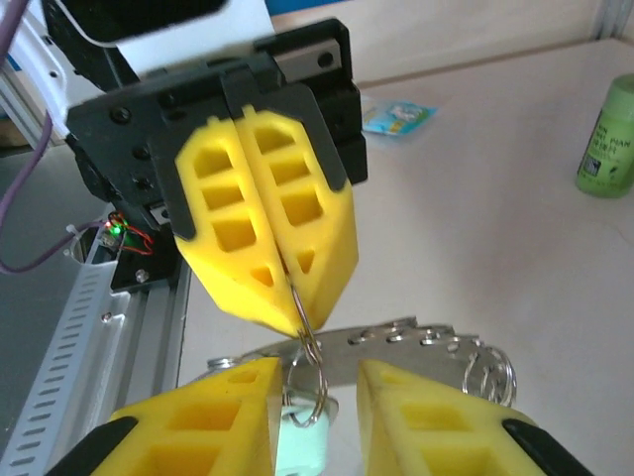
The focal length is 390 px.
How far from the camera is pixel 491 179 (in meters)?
0.439

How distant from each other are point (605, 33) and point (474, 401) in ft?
2.918

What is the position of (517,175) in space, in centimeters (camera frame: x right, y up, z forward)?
(23.0, 7.1, 43.9)

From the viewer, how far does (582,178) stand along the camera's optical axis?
0.396 m

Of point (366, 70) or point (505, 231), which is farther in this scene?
point (366, 70)

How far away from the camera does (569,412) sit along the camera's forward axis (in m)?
0.255

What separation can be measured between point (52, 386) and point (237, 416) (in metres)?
0.352

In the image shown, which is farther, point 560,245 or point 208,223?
point 560,245

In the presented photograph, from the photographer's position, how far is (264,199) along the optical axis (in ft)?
0.356

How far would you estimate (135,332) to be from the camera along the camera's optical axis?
14.20 inches

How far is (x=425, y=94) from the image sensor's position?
0.616m

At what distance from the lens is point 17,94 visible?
627mm

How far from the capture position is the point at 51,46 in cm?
31.3

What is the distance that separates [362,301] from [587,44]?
0.662 m

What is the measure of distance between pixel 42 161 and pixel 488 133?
704mm

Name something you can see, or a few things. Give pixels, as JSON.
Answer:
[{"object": "keyring", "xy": [320, 382]}, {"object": "pale silvery-blue key", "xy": [302, 448]}]

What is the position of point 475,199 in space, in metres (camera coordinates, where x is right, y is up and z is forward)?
(0.173, 0.041, 0.420)

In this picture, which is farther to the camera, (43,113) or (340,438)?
(43,113)
